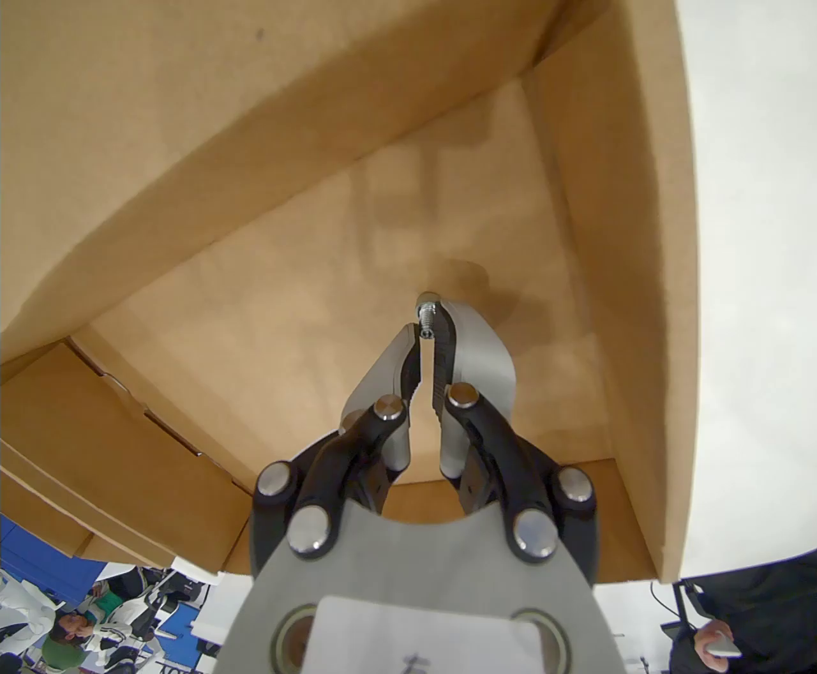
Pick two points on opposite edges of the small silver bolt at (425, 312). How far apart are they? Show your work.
True size ≈ 2.0 cm
Edge pixels: (422, 338), (429, 292)
Size in pixels = sqrt((429 - 422)^2 + (338 - 292)^2) = 47 px
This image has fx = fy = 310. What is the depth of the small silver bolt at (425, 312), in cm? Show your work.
Depth = focal length * true size / size in pixels = 310 * 2.0 / 47 = 13.2 cm
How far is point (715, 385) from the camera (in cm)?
14.5
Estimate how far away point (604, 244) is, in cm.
8.2
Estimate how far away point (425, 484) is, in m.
0.217
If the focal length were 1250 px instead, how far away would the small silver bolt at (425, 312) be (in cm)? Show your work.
Depth = focal length * true size / size in pixels = 1250 * 2.0 / 47 = 53.2 cm
